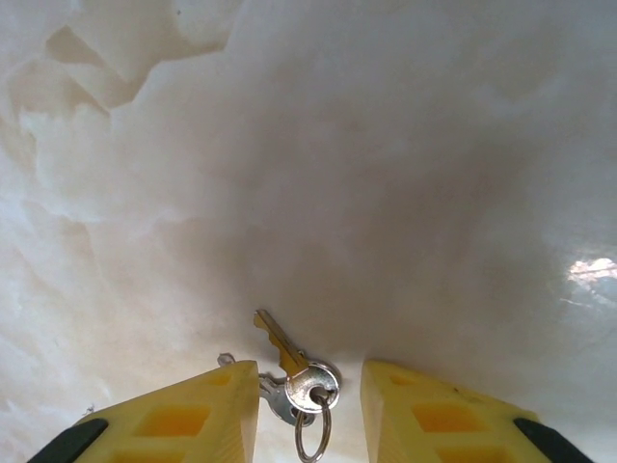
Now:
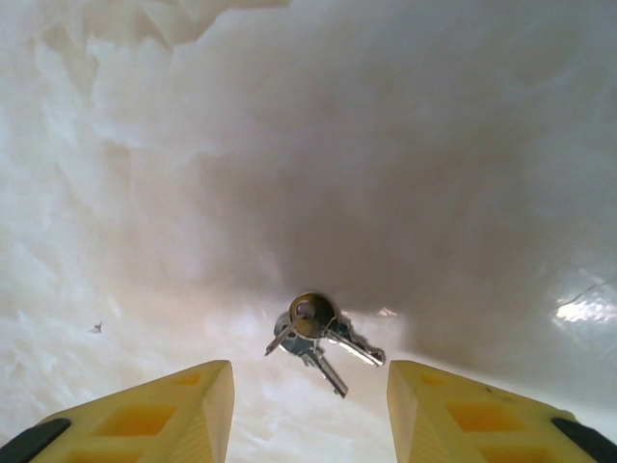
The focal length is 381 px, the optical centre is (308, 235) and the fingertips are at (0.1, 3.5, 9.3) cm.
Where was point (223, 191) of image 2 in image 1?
[193, 258]
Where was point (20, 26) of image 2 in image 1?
out of view
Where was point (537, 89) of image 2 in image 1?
[526, 104]
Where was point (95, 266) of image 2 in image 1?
[76, 348]
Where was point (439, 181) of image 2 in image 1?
[428, 220]
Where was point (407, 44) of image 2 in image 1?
[366, 73]
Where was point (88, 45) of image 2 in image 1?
[21, 121]
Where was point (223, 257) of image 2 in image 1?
[206, 326]
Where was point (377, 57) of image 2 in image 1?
[334, 92]
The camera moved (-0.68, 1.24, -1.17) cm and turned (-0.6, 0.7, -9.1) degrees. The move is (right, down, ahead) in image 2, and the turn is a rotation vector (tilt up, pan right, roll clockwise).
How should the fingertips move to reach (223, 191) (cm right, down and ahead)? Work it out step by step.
Same point in image 1: (193, 258)
Lens distortion: small
With the camera's turn undone = (193, 258) rotated by (0.6, -0.7, 9.1) degrees = (186, 235)
Shift in y = 235 - 191 = 44 px
Pixels from centre = 235 - 235 = 0 px
Depth = (focal length * move down - pixels from centre * move ahead) / shift = (381 * 1.24 - 0 * (-1.17)) / 44 = (472.44 - 0) / 44 = 472.44 / 44 = 10.7 cm
Right of the camera = (x - centre x) * depth / focal length = (223 - 308) * 10.7 / 381 = -2.4 cm
Down from the camera = (y - centre y) * depth / focal length = (191 - 235) * 10.7 / 381 = -1.2 cm
Offset = (right, down, depth) - fingertips = (-2.4, -1.2, 10.7) - (0.1, 3.5, 9.3) = (-2.5, -4.7, 1.4) cm
Would closing now pinch that exact spot? no
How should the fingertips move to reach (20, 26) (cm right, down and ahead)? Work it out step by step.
Same point in image 1: out of view, so can't triangulate
Depth ≈ 11.4 cm
Right of the camera = (x - centre x) * depth / focal length = (20 - 308) * 11.4 / 381 = -8.6 cm
Down from the camera = (y - centre y) * depth / focal length = (26 - 235) * 11.4 / 381 = -6.3 cm
Offset = (right, down, depth) - fingertips = (-8.6, -6.3, 11.4) - (0.1, 3.5, 9.3) = (-8.7, -9.8, 2.1) cm
Would closing now pinch that exact spot? no
